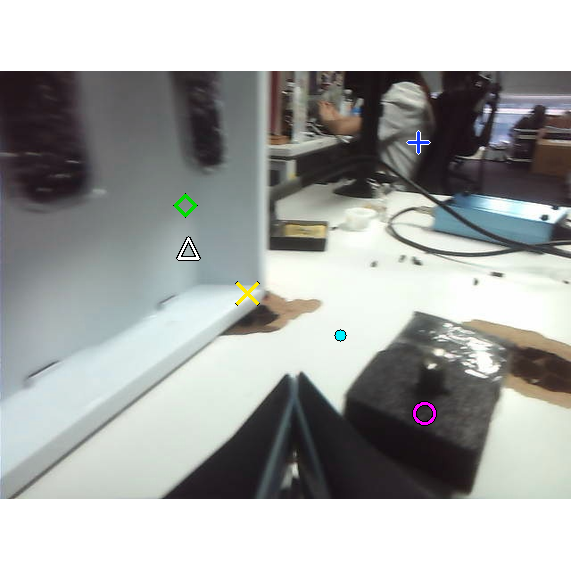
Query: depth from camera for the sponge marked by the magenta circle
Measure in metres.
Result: Approx. 0.199 meters
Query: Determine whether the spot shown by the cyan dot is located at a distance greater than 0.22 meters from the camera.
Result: Yes
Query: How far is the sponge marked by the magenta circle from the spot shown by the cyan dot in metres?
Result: Approx. 0.129 meters
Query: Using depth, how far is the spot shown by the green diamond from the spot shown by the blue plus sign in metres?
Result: Approx. 1.827 meters
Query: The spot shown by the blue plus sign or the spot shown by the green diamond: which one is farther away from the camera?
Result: The spot shown by the blue plus sign
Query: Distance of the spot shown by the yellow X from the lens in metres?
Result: Approx. 0.343 meters
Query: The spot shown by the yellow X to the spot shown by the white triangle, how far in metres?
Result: Approx. 0.061 meters
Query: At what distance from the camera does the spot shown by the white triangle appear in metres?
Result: Approx. 0.328 meters
